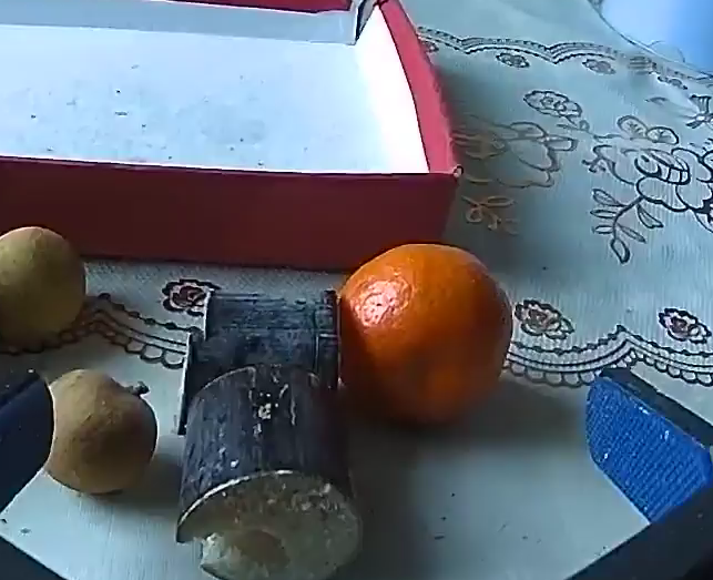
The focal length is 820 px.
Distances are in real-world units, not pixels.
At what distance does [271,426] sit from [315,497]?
16 millimetres

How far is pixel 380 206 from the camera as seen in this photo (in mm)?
238

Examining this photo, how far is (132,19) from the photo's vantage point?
0.369m

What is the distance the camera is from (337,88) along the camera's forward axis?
356mm

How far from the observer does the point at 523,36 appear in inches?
18.59

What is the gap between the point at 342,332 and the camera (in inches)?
7.51

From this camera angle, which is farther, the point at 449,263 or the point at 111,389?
the point at 449,263

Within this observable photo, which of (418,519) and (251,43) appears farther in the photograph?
(251,43)

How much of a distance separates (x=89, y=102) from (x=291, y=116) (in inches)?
3.21

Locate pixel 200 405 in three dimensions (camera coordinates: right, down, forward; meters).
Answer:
(-0.032, 0.024, 0.169)

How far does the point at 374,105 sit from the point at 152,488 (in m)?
0.214

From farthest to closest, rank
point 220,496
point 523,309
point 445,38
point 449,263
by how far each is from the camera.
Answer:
1. point 445,38
2. point 523,309
3. point 449,263
4. point 220,496

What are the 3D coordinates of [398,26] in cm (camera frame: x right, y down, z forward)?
(1.9, -11.4, 34.9)

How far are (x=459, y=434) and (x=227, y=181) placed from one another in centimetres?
9.1

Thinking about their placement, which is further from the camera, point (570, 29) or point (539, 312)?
point (570, 29)

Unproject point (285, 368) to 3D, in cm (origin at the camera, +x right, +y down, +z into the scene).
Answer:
(-1.5, 1.6, 17.1)

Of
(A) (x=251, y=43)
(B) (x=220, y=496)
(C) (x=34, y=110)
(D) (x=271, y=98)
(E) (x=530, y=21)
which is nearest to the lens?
(B) (x=220, y=496)

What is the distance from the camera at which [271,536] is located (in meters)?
0.153

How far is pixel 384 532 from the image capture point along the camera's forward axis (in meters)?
0.179

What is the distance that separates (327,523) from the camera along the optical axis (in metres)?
0.152

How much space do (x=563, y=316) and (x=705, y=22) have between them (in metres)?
0.323

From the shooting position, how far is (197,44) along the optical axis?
14.46 inches

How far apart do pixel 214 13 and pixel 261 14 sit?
0.023m
